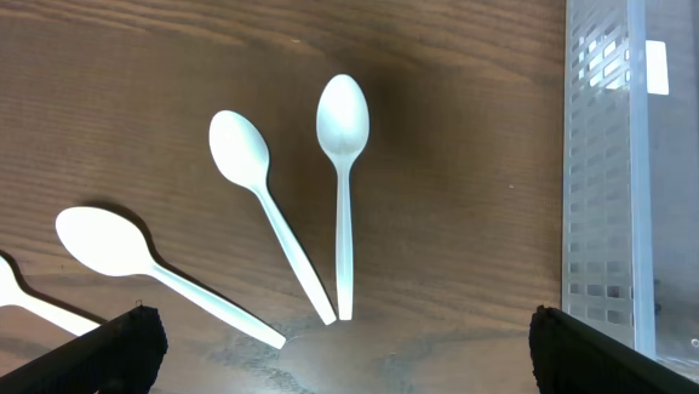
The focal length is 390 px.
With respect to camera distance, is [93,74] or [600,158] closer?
[600,158]

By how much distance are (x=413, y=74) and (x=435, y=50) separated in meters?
0.03

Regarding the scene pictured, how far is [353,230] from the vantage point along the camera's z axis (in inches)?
10.76

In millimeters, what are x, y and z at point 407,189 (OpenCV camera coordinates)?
(41, -5, 281)

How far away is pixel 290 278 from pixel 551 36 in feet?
0.90

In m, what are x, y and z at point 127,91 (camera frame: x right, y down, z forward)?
(-0.164, -0.078, 0.284)

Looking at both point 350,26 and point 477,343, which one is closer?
point 477,343

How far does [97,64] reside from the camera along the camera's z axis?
0.29 m

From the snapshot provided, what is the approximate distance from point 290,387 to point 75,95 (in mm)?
257

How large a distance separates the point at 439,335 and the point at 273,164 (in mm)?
162

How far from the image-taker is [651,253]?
19.2 centimetres

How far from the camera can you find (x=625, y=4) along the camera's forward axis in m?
0.22

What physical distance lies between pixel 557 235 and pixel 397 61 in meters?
0.17

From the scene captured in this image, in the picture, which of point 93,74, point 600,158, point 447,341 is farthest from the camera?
point 93,74

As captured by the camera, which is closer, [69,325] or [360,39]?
[69,325]

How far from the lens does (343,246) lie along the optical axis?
0.888 ft

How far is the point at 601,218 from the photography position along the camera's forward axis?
0.753 feet

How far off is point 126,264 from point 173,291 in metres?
0.04

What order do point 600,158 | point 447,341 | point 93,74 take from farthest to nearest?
point 93,74, point 447,341, point 600,158

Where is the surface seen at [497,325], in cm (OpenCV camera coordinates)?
(9.9, 8.6, 26.6)

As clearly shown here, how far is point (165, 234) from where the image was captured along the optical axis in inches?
10.51

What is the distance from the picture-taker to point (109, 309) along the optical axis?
256 millimetres

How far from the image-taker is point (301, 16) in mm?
302
